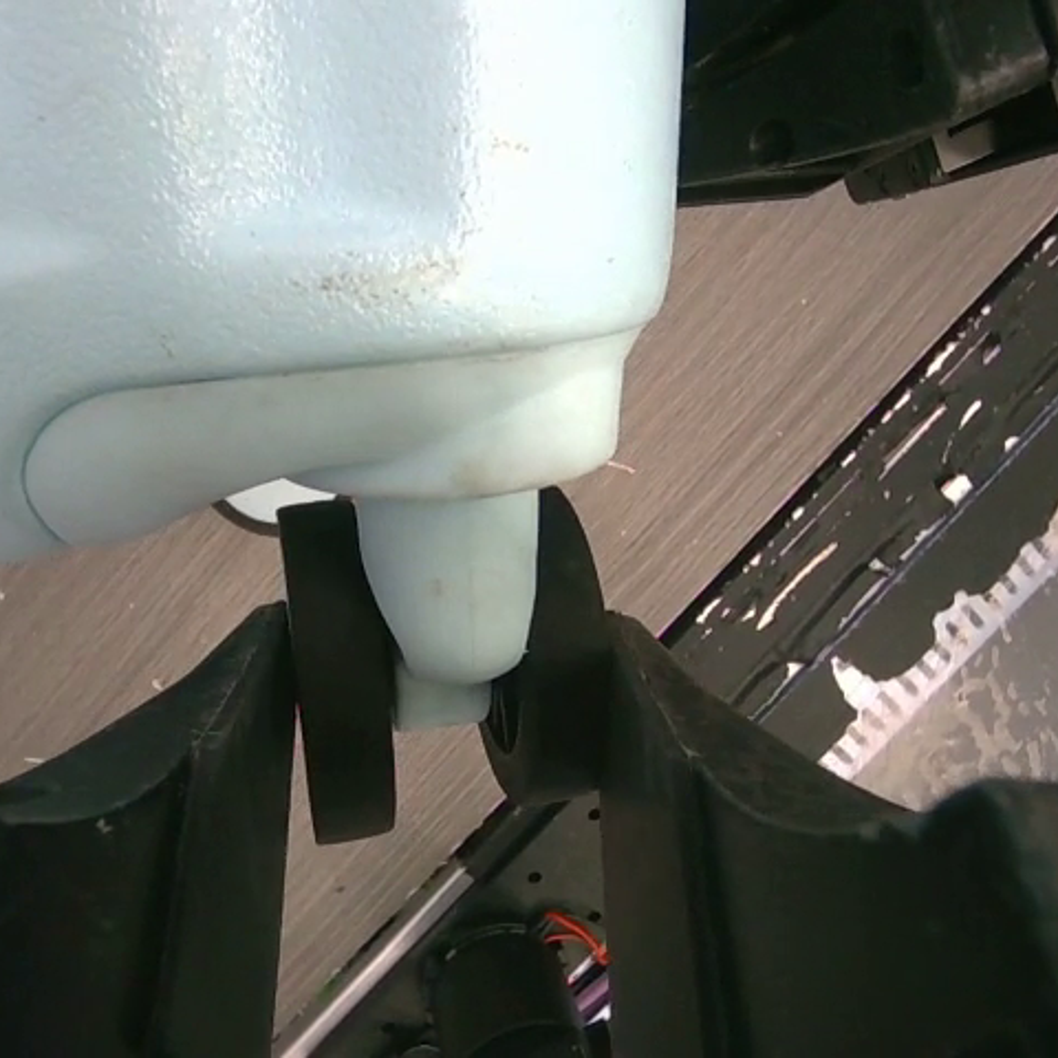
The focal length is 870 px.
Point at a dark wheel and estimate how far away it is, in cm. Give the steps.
Position in the image: (340, 644)
Endpoints: (296, 676), (393, 666)
Apparent size = √((393 − 296)² + (676 − 666)²) = 98 px
Physical size ≈ 1.3 cm
Depth = focal length × physical size ÷ apparent size = 870 × 1.3 ÷ 98 = 11.5 cm
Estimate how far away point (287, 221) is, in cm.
7.8
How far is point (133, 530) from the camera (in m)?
0.10
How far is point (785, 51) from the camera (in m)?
0.14
